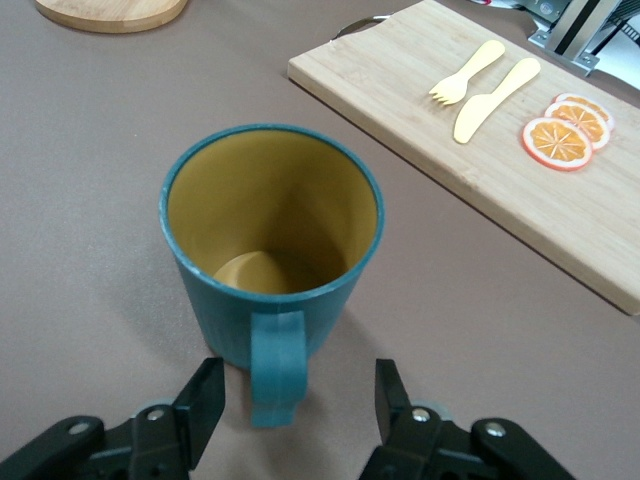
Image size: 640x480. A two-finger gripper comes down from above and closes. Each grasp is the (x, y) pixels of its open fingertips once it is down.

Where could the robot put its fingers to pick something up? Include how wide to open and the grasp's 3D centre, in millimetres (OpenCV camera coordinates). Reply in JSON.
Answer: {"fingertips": [[156, 255], [379, 263]], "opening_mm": 90, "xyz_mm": [-21, 6, 157]}

